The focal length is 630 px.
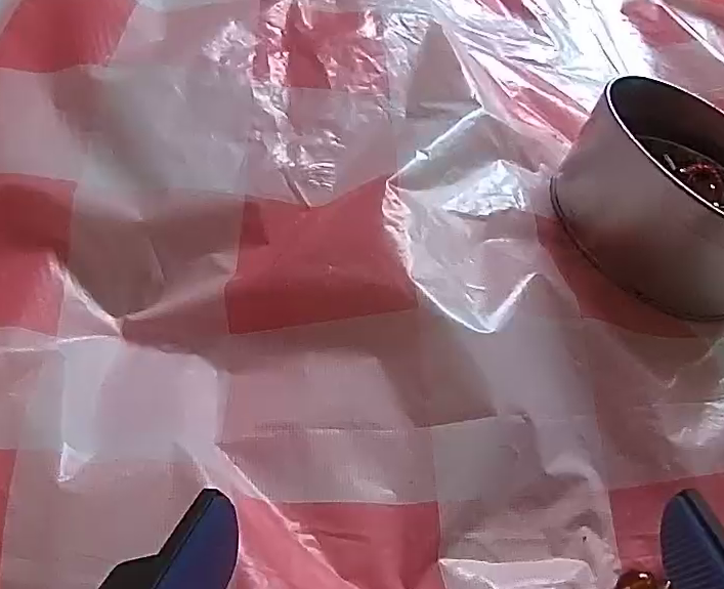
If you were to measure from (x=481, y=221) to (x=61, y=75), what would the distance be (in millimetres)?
167

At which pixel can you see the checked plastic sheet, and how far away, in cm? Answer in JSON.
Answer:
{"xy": [41, 198], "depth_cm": 18.3}

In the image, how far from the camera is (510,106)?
26.9 cm

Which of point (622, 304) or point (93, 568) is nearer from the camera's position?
point (93, 568)

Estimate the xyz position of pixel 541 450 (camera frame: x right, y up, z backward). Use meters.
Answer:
(0.050, -0.044, -0.168)

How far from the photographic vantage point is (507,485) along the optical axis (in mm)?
162

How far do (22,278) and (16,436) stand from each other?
6.2cm

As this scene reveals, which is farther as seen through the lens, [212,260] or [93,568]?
[212,260]

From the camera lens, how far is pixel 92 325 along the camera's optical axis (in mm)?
181

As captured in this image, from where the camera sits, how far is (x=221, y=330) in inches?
7.24

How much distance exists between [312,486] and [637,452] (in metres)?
0.098

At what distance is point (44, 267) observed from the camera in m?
0.181

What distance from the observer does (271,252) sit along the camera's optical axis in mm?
196

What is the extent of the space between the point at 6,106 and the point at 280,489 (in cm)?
17.0

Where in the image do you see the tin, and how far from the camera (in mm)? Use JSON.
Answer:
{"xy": [676, 218], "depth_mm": 191}

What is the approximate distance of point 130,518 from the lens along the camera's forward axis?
0.129 metres

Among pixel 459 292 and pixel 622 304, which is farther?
pixel 622 304

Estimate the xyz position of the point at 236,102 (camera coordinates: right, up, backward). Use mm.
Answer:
(-47, 70, -222)

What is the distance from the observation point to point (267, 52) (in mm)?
241
